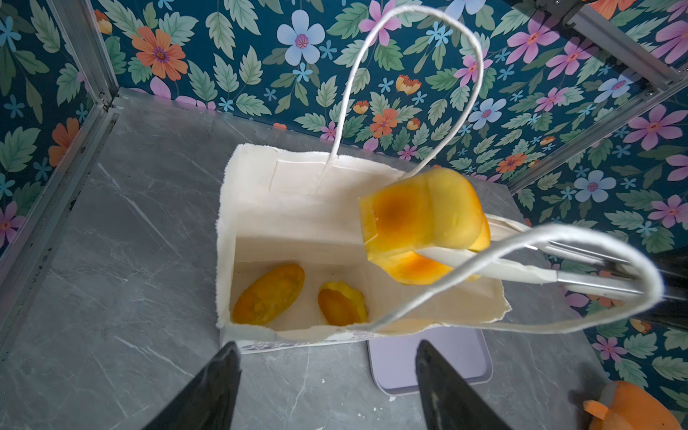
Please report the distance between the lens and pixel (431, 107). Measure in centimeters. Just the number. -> 60.1
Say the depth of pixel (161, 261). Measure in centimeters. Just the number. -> 35.8
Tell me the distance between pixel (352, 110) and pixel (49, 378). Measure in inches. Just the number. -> 25.1
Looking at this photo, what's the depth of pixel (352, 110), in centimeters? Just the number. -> 58.7
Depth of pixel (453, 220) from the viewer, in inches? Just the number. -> 6.2
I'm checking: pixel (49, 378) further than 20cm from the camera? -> yes
